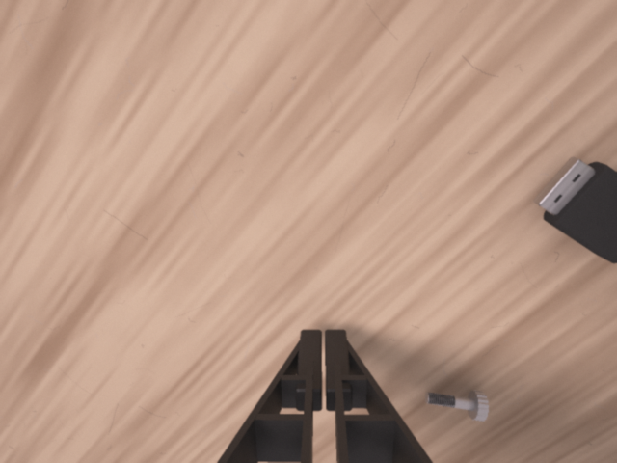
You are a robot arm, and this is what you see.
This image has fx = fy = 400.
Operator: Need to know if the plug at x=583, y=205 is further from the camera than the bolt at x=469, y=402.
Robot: No.
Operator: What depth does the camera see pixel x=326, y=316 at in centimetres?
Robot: About 13 cm.
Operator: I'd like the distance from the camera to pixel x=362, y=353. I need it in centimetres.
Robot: About 14 cm.
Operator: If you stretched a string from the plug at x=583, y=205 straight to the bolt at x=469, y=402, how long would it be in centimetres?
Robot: About 7 cm.
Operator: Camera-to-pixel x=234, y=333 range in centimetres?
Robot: About 14 cm.
